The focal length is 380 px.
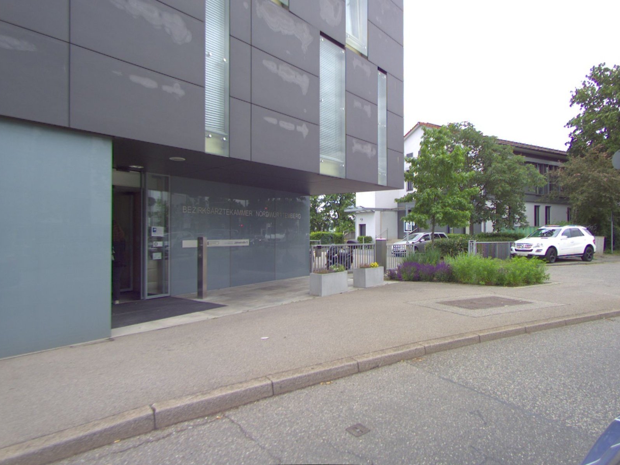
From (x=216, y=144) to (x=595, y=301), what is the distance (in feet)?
25.1

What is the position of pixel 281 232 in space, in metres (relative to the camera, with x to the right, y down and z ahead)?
(-0.90, 0.01, 12.37)

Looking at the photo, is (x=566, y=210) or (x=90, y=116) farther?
(x=566, y=210)

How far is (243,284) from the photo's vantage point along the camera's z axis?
10.9m

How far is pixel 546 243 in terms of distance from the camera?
58.5ft

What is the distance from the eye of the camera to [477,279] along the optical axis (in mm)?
11740

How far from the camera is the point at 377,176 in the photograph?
1053 centimetres

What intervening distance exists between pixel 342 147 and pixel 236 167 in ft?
9.38

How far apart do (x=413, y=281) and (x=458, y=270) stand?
4.42ft

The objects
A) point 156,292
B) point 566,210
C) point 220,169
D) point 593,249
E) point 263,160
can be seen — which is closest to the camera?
point 263,160

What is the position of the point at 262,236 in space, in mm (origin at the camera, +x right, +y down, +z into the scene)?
(-1422, 127, 11640)

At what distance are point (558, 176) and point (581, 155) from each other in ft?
6.12

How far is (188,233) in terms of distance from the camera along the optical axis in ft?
31.2

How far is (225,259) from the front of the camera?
1048cm

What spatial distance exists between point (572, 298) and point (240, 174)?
7608mm

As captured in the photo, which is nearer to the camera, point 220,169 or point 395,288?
point 220,169

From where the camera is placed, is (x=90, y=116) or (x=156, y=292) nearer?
(x=90, y=116)

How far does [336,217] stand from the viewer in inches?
2294

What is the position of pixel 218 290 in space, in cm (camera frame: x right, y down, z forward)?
(-231, 140, 976)

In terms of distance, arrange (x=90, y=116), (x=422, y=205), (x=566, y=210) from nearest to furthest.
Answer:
(x=90, y=116) → (x=422, y=205) → (x=566, y=210)

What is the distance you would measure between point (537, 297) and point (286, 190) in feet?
25.3

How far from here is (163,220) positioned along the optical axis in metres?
9.10

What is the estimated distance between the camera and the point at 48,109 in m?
4.87
